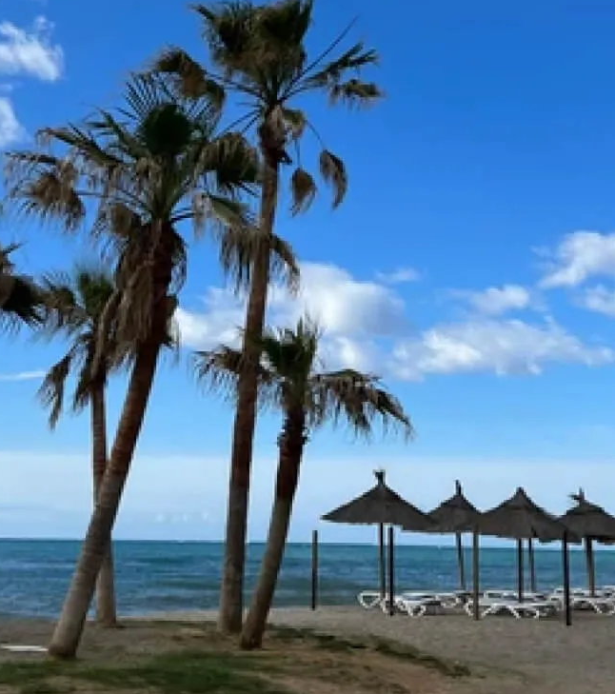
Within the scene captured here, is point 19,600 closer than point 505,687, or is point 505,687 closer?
point 505,687

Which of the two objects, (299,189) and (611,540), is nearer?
(299,189)

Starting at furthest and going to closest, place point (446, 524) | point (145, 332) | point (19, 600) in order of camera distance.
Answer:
point (19, 600) > point (446, 524) > point (145, 332)

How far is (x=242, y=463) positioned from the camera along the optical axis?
17153mm

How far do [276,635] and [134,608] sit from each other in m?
24.0

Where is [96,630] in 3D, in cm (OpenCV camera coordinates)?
(-315, 422, 1829)

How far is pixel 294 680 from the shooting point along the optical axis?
1288 cm

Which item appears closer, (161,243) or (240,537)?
(161,243)

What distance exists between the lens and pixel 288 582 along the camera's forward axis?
5998 centimetres

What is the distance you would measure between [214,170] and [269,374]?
2.69 metres

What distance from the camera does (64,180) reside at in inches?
531

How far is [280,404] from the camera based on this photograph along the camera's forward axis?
15.3 metres

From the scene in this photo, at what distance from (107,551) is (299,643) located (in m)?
2.92

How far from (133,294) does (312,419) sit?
3.30 metres

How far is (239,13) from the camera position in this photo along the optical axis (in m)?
17.3

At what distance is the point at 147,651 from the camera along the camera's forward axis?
14.9 metres

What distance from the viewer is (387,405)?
50.6ft

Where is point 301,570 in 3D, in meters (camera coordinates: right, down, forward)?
(-0.39, 14.52, 79.38)

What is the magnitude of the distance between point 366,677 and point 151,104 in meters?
6.85

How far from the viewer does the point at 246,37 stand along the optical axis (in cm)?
1722

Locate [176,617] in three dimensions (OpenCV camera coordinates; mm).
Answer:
(-2581, 5324, 24148)

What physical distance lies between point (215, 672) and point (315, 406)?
3956mm

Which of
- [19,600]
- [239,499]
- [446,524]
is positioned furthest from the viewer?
[19,600]
